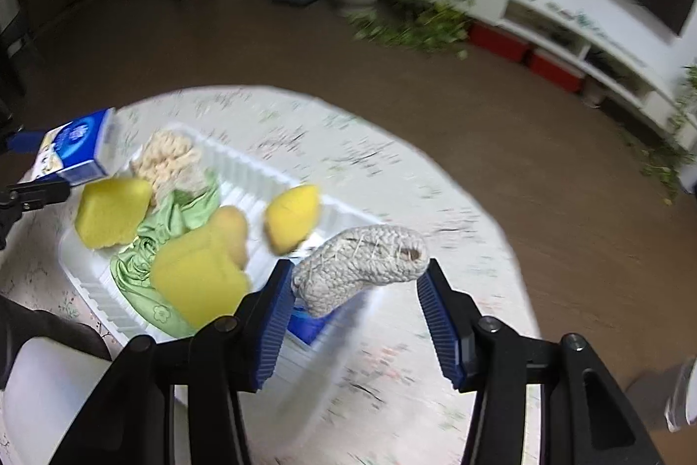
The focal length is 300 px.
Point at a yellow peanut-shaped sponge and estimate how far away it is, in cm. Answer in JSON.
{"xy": [293, 213], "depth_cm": 22.0}
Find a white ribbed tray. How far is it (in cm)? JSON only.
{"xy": [281, 414], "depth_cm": 16.8}
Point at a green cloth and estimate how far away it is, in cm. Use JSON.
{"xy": [180, 213], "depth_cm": 19.0}
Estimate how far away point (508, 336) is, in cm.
6.8
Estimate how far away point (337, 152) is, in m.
0.314
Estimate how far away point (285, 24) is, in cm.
146.2
